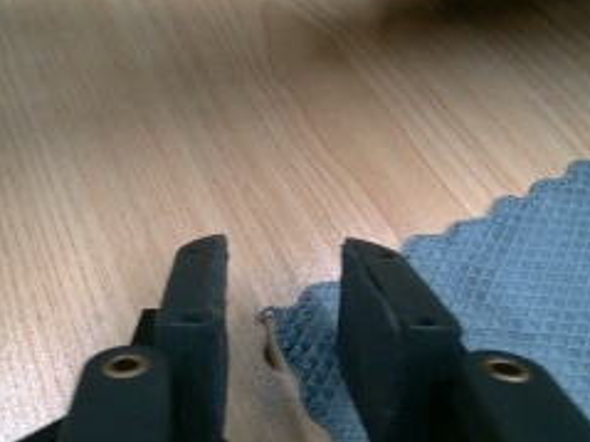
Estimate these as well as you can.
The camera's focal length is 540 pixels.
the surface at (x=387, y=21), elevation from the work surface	0.000m.
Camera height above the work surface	0.104m.
